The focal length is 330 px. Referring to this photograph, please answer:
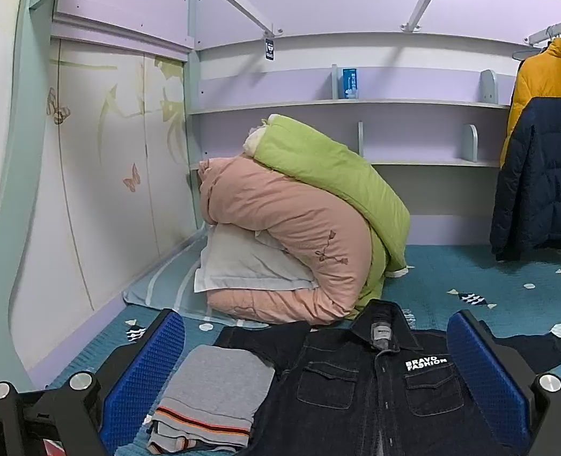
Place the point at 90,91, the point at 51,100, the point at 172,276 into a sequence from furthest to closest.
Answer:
the point at 172,276 > the point at 90,91 > the point at 51,100

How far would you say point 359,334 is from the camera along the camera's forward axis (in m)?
0.77

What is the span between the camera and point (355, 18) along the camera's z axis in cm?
108.2

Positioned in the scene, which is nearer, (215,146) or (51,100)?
(51,100)

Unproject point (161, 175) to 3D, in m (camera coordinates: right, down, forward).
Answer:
(-0.456, -0.195, 1.190)

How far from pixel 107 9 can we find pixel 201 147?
0.77 m

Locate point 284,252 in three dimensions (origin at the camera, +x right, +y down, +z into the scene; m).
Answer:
(0.011, 0.069, 0.915)

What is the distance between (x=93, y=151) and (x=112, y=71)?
26.4 centimetres

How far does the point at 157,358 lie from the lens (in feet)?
0.33

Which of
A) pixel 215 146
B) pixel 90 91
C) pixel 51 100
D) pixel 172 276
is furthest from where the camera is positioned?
pixel 215 146

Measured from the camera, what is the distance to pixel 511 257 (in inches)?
39.50

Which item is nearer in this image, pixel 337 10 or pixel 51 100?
pixel 51 100

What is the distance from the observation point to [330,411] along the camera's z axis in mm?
575

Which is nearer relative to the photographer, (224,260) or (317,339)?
(317,339)

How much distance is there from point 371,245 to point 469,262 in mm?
523

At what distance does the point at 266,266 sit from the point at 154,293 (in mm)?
384

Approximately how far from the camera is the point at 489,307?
833mm

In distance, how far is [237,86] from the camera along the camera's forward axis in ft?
4.27

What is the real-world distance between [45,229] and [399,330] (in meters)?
0.94

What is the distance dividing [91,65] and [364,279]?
3.291ft

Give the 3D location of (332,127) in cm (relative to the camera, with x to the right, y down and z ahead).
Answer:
(19.8, -38.9, 122.8)

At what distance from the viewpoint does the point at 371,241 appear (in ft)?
2.95

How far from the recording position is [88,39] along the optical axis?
704 millimetres
